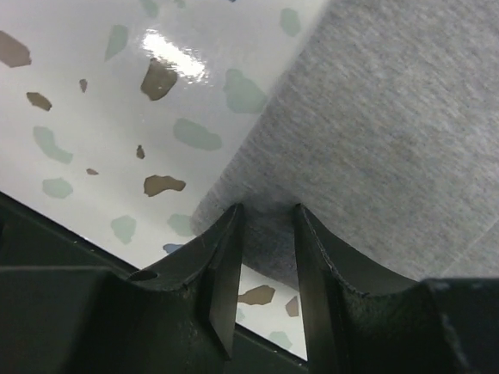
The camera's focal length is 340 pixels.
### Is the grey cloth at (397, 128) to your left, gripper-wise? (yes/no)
no

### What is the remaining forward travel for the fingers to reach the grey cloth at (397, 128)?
I'd say 1.8cm.

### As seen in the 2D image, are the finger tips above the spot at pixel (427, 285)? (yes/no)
Yes.

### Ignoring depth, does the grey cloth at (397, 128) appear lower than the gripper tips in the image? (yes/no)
No.

